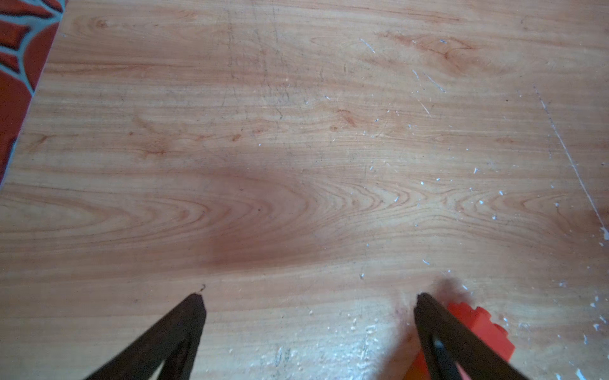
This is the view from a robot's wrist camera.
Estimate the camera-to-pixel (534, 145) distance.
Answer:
About 24.2 centimeters
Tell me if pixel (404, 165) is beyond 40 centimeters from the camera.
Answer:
Nope
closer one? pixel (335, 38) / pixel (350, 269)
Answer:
Pixel (350, 269)
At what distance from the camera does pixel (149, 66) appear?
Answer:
About 21.3 centimeters
